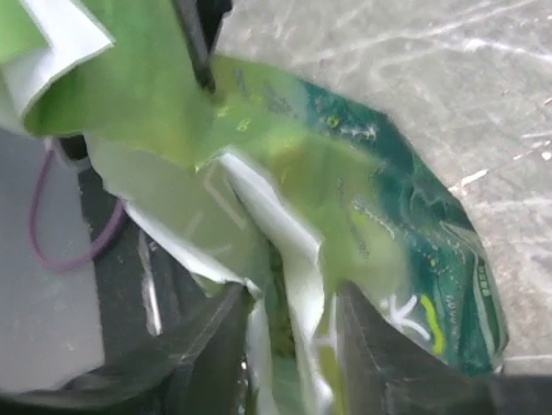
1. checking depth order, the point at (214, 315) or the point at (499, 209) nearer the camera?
The point at (214, 315).
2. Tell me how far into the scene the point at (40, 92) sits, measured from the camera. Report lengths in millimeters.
107 mm.
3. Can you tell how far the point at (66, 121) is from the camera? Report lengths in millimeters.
117 mm.
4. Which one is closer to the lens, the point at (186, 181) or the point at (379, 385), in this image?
The point at (379, 385).
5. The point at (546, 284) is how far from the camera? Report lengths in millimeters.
303 mm.
